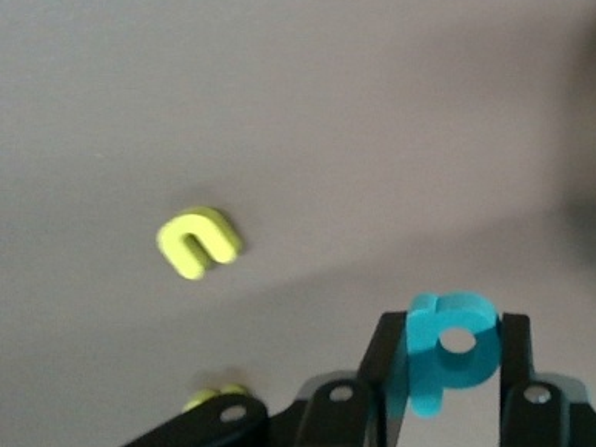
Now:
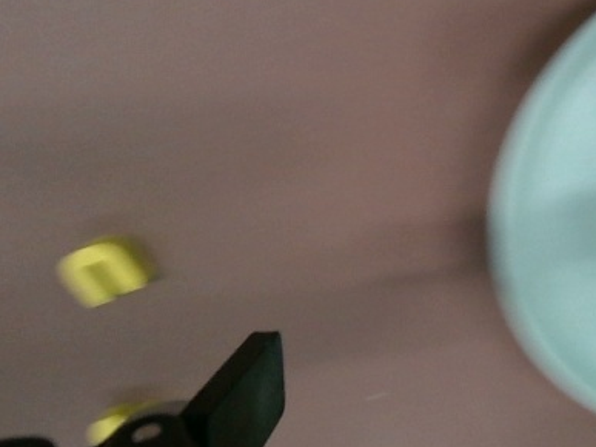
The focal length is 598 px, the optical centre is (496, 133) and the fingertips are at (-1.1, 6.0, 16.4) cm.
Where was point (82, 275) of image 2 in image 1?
[179, 245]
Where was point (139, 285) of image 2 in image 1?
[231, 256]
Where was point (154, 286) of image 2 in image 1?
[247, 256]
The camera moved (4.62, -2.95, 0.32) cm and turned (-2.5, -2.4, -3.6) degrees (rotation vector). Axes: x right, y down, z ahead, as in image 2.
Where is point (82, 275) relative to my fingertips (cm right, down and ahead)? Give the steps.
Match in image 1: (179, 245)
Lens distortion: small
Corrected for the turn = (179, 245) rotated by (2.5, 2.4, 3.6) degrees = (207, 197)
Shift in x = 207 - 82 = 125 px
Pixels from centre = 207 - 496 = -289 px
Depth = (focal length × move right - pixels from centre × move ahead) / shift = (598 × 4.62 - (-289) × 0.32) / 125 = (2762.76 - (-92.48)) / 125 = 2855.24 / 125 = 22.8 cm
Right of the camera ≈ -16.0 cm
Down from the camera ≈ 5.5 cm
Offset = (right, down, depth) - fingertips = (-16.0, 5.5, 22.8) - (-1.1, 6.0, 16.4) = (-14.9, -0.5, 6.4) cm
Between the fingers? no
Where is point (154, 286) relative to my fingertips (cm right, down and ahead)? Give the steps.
Match in image 1: (247, 256)
Lens distortion: small
Corrected for the turn = (247, 256) rotated by (2.5, 2.4, 3.6) degrees = (271, 213)
Shift in x = 271 - 154 = 117 px
Pixels from centre = 271 - 496 = -225 px
Depth = (focal length × move right - pixels from centre × move ahead) / shift = (598 × 4.62 - (-225) × 0.32) / 117 = (2762.76 - (-72)) / 117 = 2834.76 / 117 = 24.2 cm
Right of the camera ≈ -14.0 cm
Down from the camera ≈ 6.2 cm
Offset = (right, down, depth) - fingertips = (-14.0, 6.2, 24.2) - (-1.1, 6.0, 16.4) = (-12.9, 0.2, 7.8) cm
Between the fingers? no
